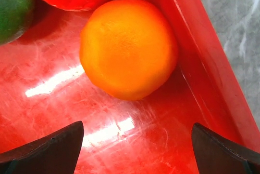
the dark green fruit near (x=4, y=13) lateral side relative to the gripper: left
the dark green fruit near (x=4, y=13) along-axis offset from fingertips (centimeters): 4.8
